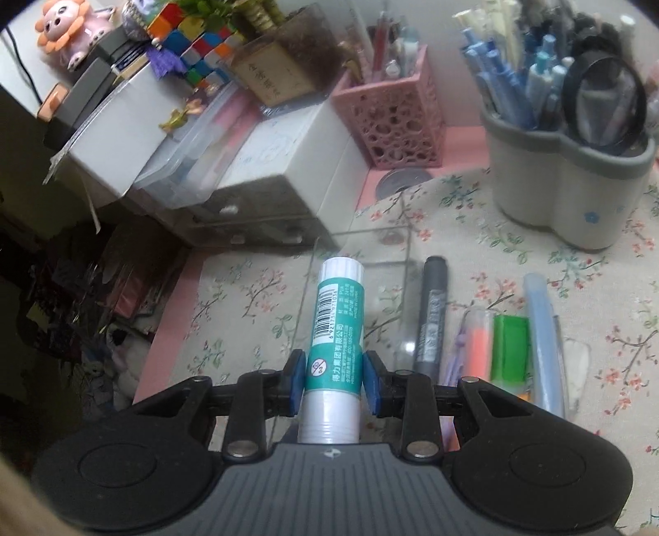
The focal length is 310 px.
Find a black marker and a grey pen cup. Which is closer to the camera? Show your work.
Black marker: at (430, 313), depth ≈ 19.2 cm
Grey pen cup: at (568, 190), depth ≈ 14.0 cm
Depths: 14.0 < 19.2
Closer: grey pen cup
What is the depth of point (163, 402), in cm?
6.9
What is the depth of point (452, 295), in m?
0.21
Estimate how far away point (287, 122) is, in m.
0.23
